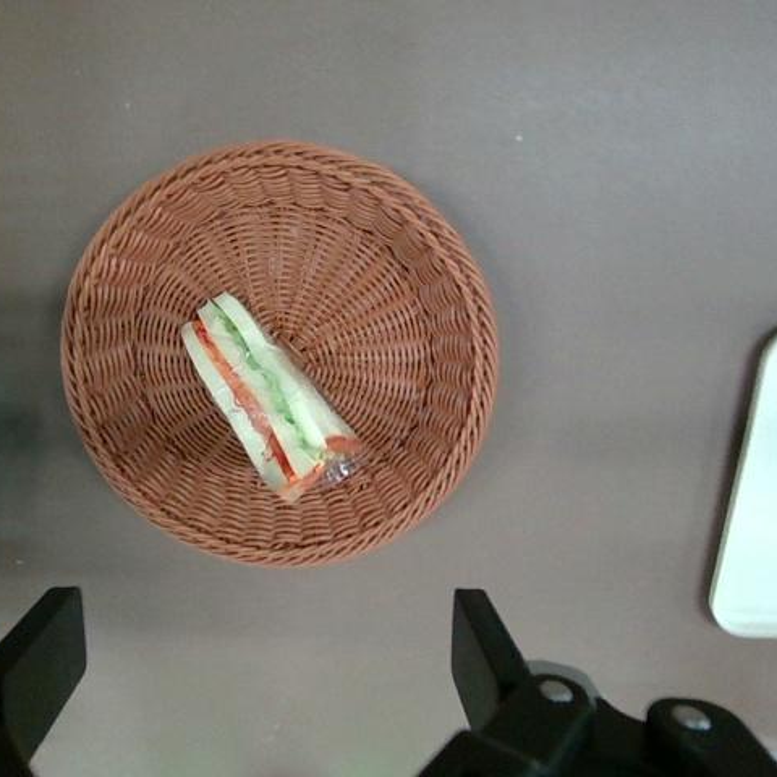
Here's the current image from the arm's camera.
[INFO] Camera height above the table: 459 mm
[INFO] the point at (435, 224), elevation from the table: 56 mm
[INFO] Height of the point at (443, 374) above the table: 24 mm
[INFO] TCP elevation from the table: 319 mm
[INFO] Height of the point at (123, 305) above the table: 24 mm
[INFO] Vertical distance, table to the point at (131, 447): 36 mm
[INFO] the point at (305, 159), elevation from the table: 56 mm
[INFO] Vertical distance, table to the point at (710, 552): 0 mm
